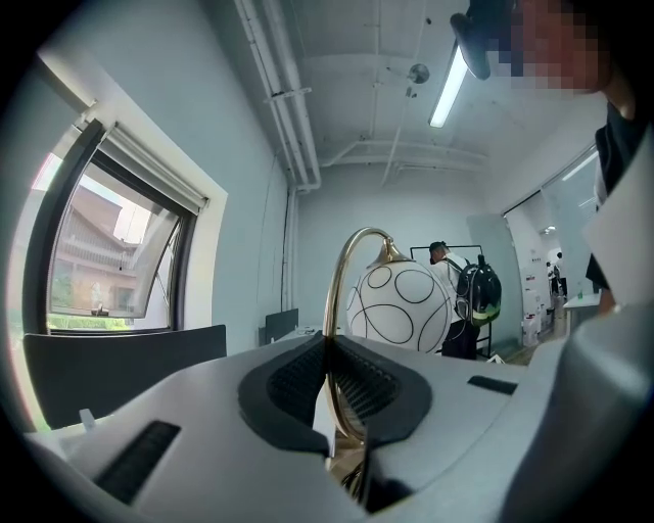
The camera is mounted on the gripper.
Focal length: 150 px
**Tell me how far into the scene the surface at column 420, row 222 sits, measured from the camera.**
2.18 m

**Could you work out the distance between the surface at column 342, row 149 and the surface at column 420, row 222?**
1.64 m

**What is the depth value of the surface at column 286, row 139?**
1.39 m

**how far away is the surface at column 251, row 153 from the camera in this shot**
1.06 m

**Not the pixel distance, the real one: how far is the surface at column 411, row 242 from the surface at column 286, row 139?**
2.13 m

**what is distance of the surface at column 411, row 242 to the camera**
2.13 m

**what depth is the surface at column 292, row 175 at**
1.91 m

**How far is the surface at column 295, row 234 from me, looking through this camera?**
2.03 m

